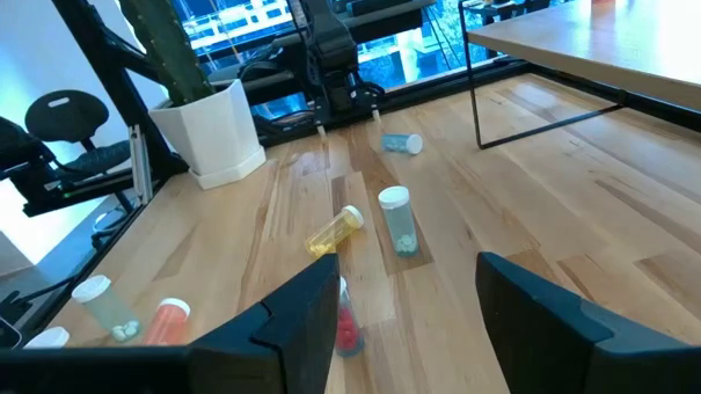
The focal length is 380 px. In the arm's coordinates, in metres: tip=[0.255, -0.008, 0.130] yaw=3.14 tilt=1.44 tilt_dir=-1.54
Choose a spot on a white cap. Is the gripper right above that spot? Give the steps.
White cap: at (395, 196)
Going straight down, the gripper lands: below the picture
Gap right in the picture ≈ -0.015 m
Gap up in the picture ≈ 0.197 m
Picture right, in the arm's axes = (cos(yaw), sin(yaw)) = (cos(3.14), sin(3.14)) = (-1.000, 0.002)
Picture up, in the arm's axes = (-sin(yaw), cos(yaw)) = (-0.002, -1.000)
Move = gap right × picture right + gap up × picture up = -0.015 × (-1.000, 0.002) + 0.197 × (-0.002, -1.000) = (0.015, -0.197) m
Goal = tip + move = (0.255, -0.008) + (0.015, -0.197) = (0.270, -0.205) m
Length of the move = √(0.015² + (-0.197)²) = 0.198 m
Lined up (within 0.02 m)? 0.198 ≥ 0.02, so no
